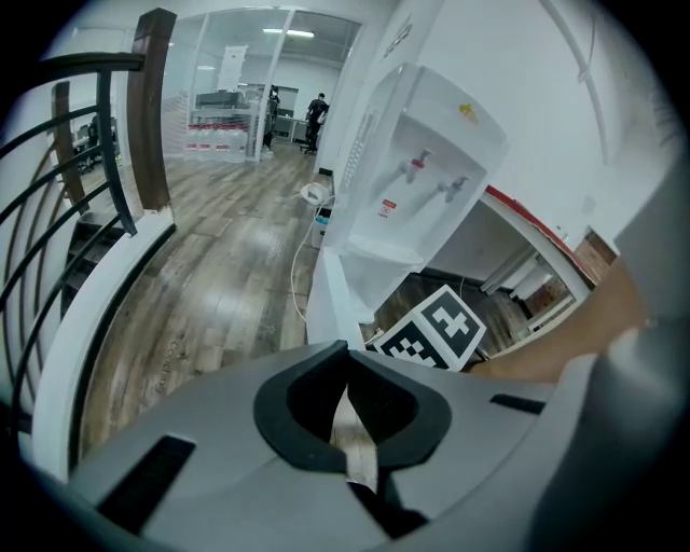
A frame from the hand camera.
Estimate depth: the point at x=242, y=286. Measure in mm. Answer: 688 mm
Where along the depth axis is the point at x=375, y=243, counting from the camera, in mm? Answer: 426 mm
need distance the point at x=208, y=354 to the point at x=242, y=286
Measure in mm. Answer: 336 mm
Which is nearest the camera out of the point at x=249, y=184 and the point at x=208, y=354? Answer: the point at x=208, y=354
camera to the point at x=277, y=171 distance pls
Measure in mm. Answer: 1842 mm
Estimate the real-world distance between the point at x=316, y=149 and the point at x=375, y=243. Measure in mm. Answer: 4247 mm
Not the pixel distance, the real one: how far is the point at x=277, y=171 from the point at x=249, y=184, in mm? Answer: 641 mm
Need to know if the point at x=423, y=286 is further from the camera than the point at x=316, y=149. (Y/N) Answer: N
